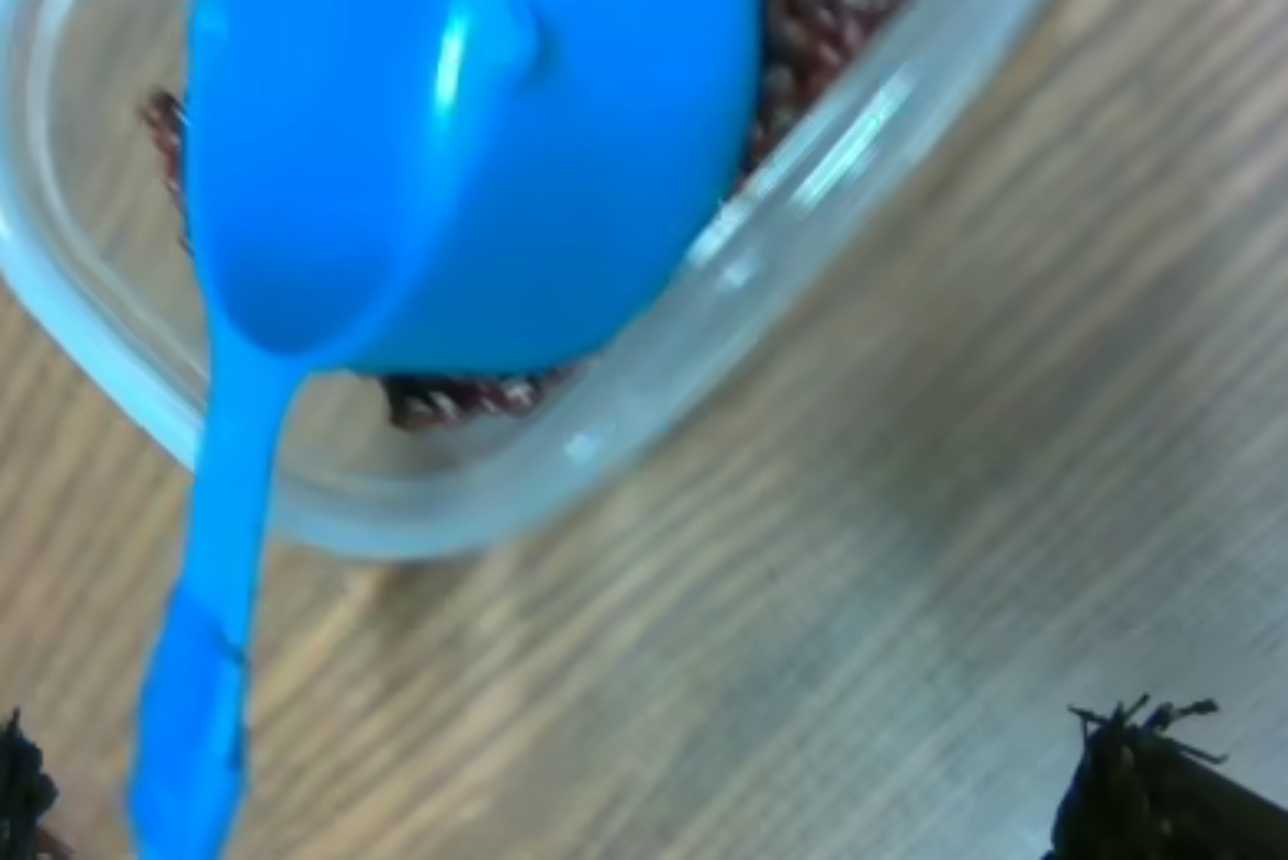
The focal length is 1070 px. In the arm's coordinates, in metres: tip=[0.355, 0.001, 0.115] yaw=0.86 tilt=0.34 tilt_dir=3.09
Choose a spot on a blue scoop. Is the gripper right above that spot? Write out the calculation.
Blue scoop: at (532, 143)
Spot straight below the gripper: (686, 461)
Offset right in the image ≈ -0.010 m
Offset up in the image ≈ 0.057 m
Image right, in the arm's axes = (cos(yaw), sin(yaw)) = (cos(0.86), sin(0.86)) = (0.652, 0.758)
Image up, in the arm's axes = (-sin(yaw), cos(yaw)) = (-0.758, 0.652)
Move = offset right · image right + offset up · image up = -0.010 · (0.652, 0.758) + 0.057 · (-0.758, 0.652) = (-0.050, 0.030) m
Goal = tip + move = (0.355, 0.001) + (-0.050, 0.030) = (0.305, 0.031) m
Distance to move = √((-0.050)² + 0.030²) = 0.058 m
Lined up (within 0.02 m)? 0.058 ≥ 0.02, so no
